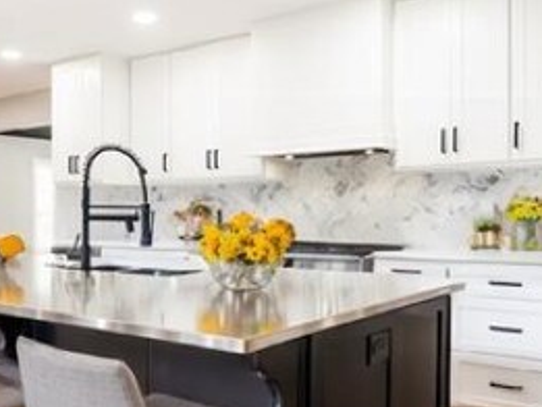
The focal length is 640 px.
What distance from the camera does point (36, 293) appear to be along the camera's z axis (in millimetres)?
1881

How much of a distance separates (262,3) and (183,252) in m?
1.78

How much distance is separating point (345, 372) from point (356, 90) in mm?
2462

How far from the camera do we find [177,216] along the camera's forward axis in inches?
203

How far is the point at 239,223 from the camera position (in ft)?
6.56

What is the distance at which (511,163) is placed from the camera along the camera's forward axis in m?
3.54

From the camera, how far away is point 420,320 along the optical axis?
6.99ft

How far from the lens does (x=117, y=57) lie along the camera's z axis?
200 inches

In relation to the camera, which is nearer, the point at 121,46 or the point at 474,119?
the point at 474,119

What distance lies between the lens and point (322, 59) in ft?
13.1

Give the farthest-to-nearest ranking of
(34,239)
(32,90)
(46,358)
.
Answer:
(34,239), (32,90), (46,358)

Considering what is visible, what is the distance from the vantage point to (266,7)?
4.02 metres

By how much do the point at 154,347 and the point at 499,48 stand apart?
2.60 metres

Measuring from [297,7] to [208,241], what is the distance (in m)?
2.48

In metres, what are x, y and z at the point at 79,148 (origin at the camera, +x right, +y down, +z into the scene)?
(-1.59, -0.45, 5.14)

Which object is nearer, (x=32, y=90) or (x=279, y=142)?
(x=279, y=142)

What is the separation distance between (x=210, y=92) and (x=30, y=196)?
5620 mm

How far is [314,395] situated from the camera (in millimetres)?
1572

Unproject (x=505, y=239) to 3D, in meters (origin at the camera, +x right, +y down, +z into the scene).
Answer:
(1.33, 0.21, 3.86)

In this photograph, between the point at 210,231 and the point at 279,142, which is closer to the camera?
the point at 210,231

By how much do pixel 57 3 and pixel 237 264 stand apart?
261 centimetres

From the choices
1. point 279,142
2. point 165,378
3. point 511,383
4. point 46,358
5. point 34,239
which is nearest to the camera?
point 46,358

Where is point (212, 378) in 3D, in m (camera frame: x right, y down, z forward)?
(-0.17, 0.49, 1.77)
